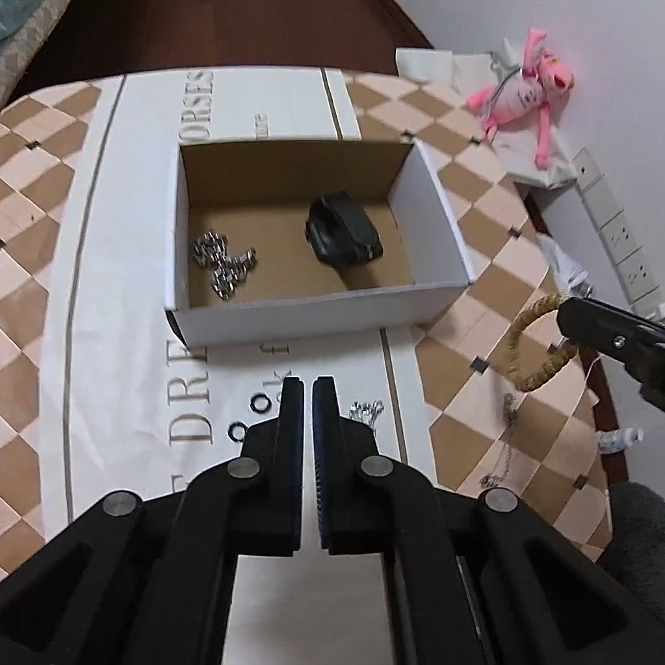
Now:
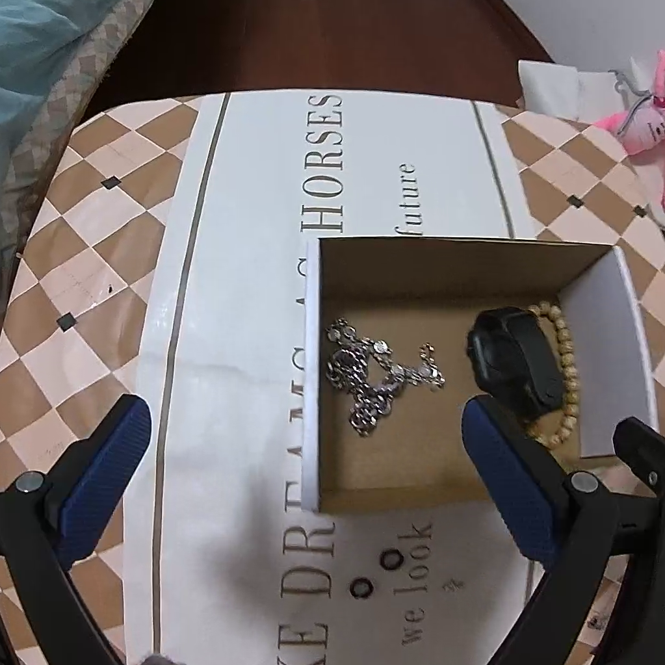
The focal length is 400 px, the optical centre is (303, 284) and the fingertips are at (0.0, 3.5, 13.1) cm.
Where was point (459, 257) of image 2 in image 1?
[291, 158]
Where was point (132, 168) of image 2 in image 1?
[50, 133]
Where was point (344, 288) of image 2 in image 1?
[207, 198]
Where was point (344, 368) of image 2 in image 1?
[206, 249]
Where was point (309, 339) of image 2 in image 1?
[171, 213]
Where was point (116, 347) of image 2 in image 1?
[36, 257]
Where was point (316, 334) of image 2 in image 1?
[175, 208]
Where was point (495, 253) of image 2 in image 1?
[320, 154]
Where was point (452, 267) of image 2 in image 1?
[284, 167]
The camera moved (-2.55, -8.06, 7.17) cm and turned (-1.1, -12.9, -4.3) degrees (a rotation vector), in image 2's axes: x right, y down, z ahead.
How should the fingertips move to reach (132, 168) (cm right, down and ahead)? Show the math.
Same point in image 1: (50, 133)
Lens distortion: too large to triangulate
Depth by eye: about 29.4 cm
Right of the camera: about -13.9 cm
Down from the camera: about -9.4 cm
From the fingertips = (right, down, depth) - fingertips = (-13.9, -9.4, 29.4) - (0.0, 3.5, 13.1) = (-13.9, -12.9, 16.3) cm
Between the fingers? no
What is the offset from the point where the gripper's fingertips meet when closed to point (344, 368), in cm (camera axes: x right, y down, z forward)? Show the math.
Same point in image 1: (206, 249)
Lens distortion: small
Corrected for the turn = (206, 249) rotated by (1.1, 12.9, 4.3) degrees = (301, 239)
Disparity in y = 239 - 368 = -129 px
Pixels from centre = 239 - 284 = -45 px
Depth = (focal length * move down - pixels from centre * move ahead) / disparity = (400 * (-8.06) - (-45) * 7.17) / (-129) = (-3224 - (-322.65)) / (-129) = -2901.35 / (-129) = 22.5 cm
Right of the camera = (x - centre x) * depth / focal length = (344 - 303) * 22.5 / 400 = 2.3 cm
Down from the camera = (y - centre y) * depth / focal length = (368 - 284) * 22.5 / 400 = 4.7 cm
From the fingertips = (right, down, depth) - fingertips = (2.3, 4.7, 22.5) - (0.0, 3.5, 13.1) = (2.3, 1.2, 9.4) cm
Between the fingers? no
